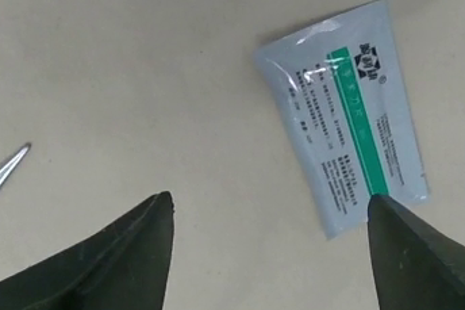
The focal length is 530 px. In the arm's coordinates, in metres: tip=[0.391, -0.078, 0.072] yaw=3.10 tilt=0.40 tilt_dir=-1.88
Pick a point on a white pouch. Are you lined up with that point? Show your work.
White pouch: at (334, 73)
Spot straight below the gripper: (253, 115)
Offset right in the image ~ 0.030 m
Offset up in the image ~ 0.016 m
Image right, in the arm's axes = (cos(yaw), sin(yaw)) = (cos(3.10), sin(3.10)) = (-0.999, 0.042)
Image up, in the arm's axes = (-sin(yaw), cos(yaw)) = (-0.042, -0.999)
Move = offset right * image right + offset up * image up = 0.030 * (-0.999, 0.042) + 0.016 * (-0.042, -0.999) = (-0.031, -0.015) m
New position = tip + move = (0.391, -0.078) + (-0.031, -0.015) = (0.360, -0.093) m
Distance to move = sqrt((-0.031)**2 + (-0.015)**2) = 0.034 m
Lined up (within 0.02 m)? 0.034 >= 0.02, so no
